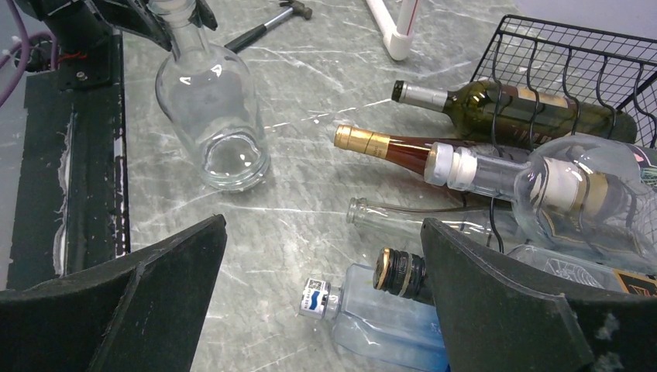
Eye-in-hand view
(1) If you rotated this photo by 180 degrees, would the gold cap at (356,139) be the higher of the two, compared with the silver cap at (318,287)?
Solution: No.
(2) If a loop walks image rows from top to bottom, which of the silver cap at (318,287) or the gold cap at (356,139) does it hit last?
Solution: The silver cap.
